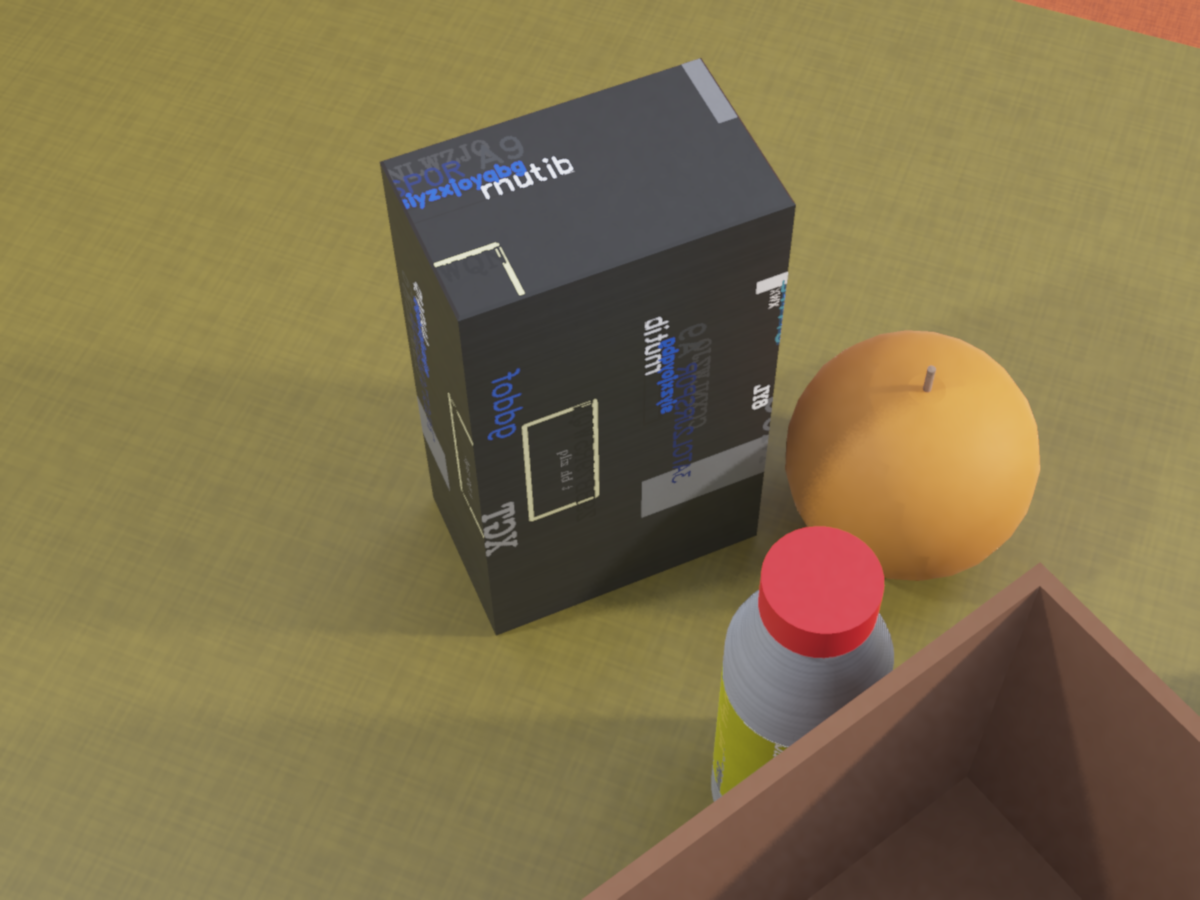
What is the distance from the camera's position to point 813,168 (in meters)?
0.696

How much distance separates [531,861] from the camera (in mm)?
548

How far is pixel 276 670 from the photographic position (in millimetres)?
583

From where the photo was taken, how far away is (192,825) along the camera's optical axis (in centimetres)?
55.5

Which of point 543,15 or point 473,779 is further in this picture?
point 543,15

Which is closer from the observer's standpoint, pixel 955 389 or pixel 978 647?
pixel 978 647

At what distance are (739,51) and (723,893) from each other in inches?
14.66

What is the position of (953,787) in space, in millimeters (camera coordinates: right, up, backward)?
(106, -101, -556)

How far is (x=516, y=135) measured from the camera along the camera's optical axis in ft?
1.587

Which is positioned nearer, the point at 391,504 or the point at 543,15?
the point at 391,504

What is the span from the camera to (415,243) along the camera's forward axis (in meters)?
0.471

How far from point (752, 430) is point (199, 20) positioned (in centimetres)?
32.5

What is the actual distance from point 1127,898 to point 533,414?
211mm

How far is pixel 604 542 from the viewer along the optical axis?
1.867 ft

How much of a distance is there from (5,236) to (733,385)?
0.998 ft

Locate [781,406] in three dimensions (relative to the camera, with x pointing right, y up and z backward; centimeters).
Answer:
(6.2, 1.5, -63.7)

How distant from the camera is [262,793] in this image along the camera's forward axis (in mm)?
561

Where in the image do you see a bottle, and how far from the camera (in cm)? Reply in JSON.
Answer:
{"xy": [798, 649], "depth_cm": 45.6}
